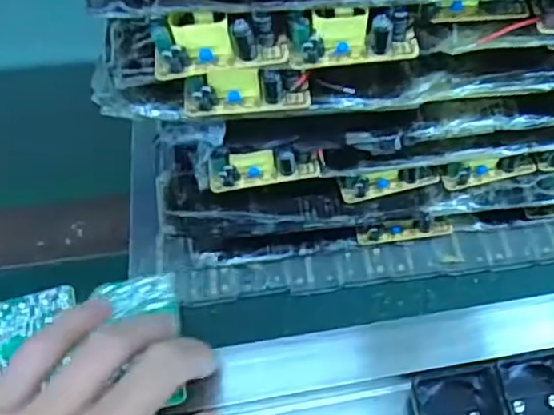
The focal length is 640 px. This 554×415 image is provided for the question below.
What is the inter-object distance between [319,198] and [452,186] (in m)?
0.085

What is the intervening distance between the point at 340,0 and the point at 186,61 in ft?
0.257

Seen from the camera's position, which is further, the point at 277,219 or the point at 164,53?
the point at 277,219

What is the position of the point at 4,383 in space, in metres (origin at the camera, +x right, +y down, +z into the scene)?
(-0.100, 0.065, 0.252)

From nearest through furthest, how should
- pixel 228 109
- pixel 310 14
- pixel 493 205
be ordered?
pixel 310 14
pixel 228 109
pixel 493 205

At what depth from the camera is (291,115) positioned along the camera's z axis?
338 millimetres

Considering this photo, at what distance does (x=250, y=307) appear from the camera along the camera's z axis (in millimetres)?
409

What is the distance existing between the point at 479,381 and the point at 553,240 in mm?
145

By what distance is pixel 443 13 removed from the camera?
31.9 centimetres

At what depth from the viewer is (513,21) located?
12.38 inches

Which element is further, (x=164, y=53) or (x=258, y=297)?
(x=258, y=297)

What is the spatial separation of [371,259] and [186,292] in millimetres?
119

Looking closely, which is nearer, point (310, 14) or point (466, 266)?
point (310, 14)

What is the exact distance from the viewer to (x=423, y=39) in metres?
0.312

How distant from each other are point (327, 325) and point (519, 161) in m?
0.164

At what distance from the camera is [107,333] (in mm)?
262

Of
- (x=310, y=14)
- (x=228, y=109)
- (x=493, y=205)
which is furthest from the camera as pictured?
(x=493, y=205)

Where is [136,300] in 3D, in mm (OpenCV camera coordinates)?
(-67, 45, 320)

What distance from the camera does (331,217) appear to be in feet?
1.294

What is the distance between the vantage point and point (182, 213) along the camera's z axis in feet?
1.315

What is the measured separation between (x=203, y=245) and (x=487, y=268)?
186 millimetres

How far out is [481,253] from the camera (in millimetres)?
410

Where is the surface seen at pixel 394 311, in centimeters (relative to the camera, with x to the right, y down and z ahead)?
(7.7, 6.8, 41.0)
